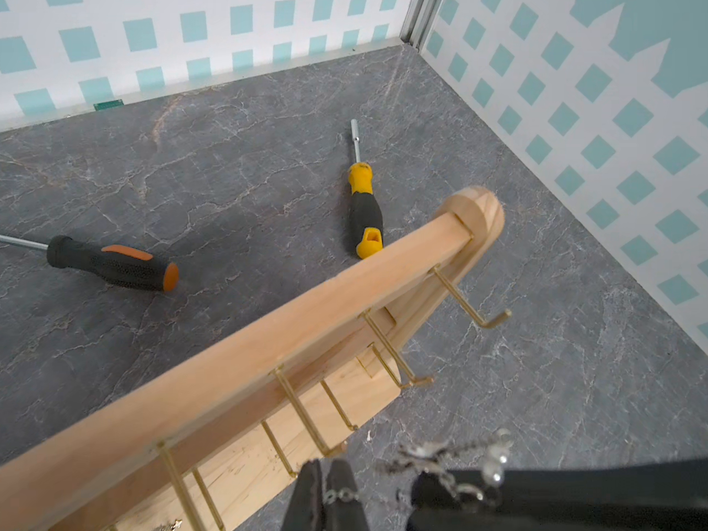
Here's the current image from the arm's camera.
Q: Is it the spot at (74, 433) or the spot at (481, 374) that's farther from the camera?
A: The spot at (481, 374) is farther.
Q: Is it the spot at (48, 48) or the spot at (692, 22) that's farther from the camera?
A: The spot at (692, 22) is farther.
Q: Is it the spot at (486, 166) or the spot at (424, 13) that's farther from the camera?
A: The spot at (424, 13) is farther.
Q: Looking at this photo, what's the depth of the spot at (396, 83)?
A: 54.5 cm from the camera.
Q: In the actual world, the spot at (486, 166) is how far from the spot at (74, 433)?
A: Approximately 50.4 cm.
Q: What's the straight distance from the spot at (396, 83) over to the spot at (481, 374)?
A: 39.4 cm or so.
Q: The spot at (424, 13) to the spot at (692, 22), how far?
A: Roughly 34.4 cm.
